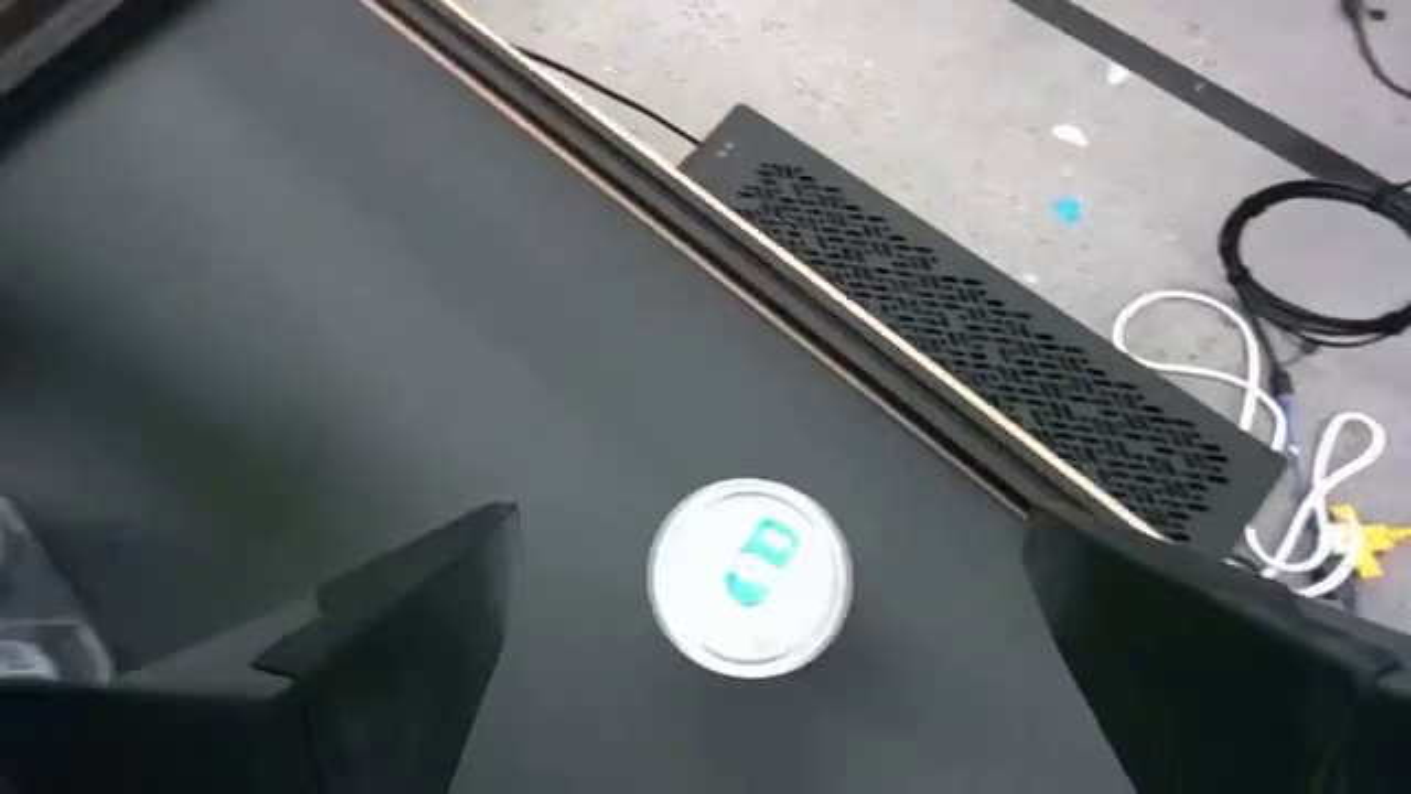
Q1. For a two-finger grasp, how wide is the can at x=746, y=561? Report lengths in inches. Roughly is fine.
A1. approx. 2 in

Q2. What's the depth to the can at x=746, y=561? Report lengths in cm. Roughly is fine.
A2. approx. 19 cm

